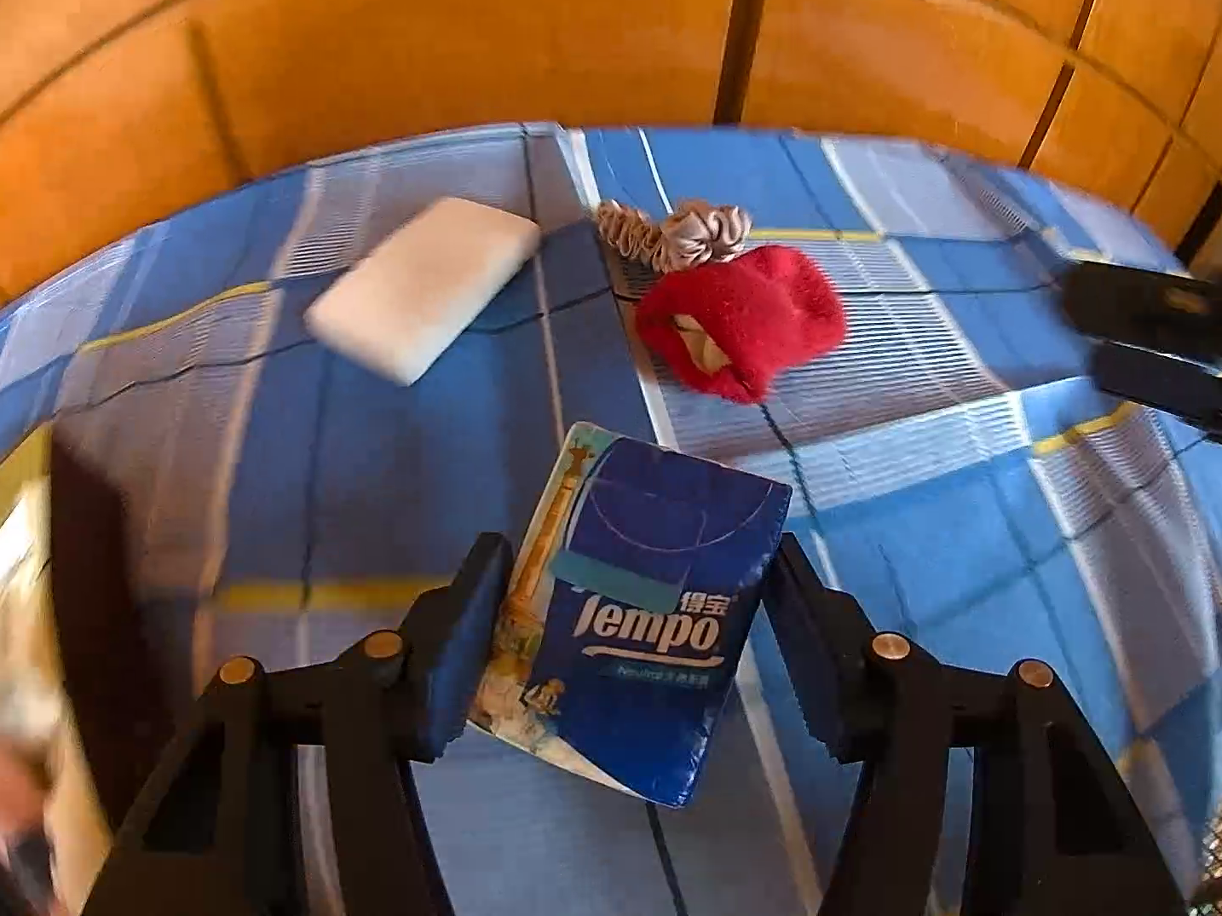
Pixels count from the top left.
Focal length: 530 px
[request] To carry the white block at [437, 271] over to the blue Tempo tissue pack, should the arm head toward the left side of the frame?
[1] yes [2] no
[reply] [2]
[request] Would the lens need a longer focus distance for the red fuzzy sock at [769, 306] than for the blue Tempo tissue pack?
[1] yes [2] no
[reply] [1]
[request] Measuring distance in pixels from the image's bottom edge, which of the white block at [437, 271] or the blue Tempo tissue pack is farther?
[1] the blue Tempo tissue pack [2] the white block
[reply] [2]
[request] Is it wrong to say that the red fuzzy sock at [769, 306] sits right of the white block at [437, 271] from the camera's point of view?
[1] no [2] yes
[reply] [1]
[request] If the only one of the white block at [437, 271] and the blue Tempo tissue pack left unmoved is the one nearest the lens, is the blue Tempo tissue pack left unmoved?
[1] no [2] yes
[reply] [2]
